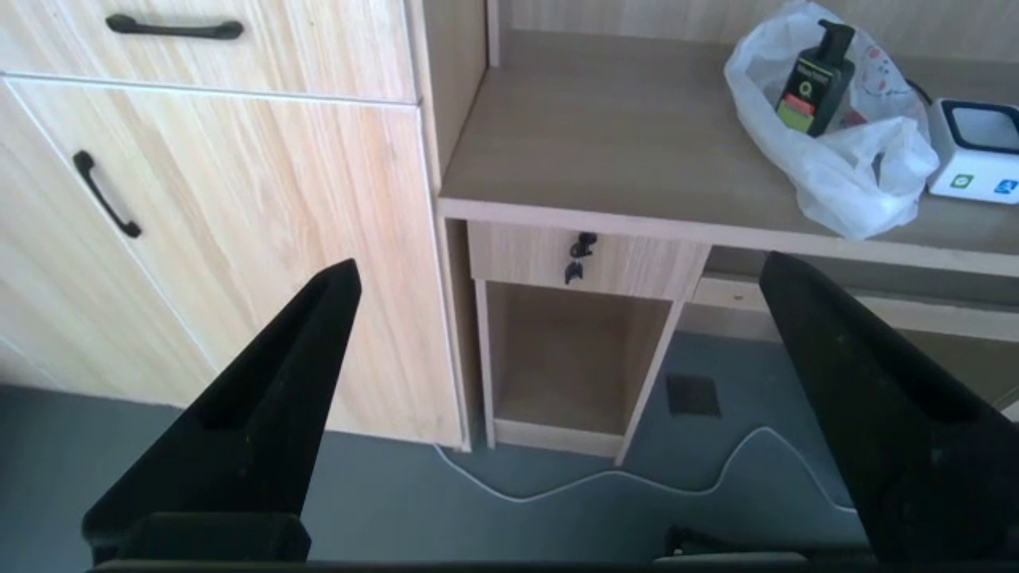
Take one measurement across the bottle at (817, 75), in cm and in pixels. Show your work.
Physical span ≈ 6.2 cm
Edges: (795, 66), (844, 88)
Span in the image = √((844 - 795)² + (88 - 66)²) = 54 px
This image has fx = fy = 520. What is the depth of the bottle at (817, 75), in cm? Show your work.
Depth = focal length × physical span / span in the image = 520 × 6.2 / 54 = 59.7 cm
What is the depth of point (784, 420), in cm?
114.0
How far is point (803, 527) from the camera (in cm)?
101.4
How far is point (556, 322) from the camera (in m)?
1.151
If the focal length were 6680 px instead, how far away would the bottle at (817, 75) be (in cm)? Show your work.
Depth = focal length × physical span / span in the image = 6680 × 6.2 / 54 = 767.0 cm
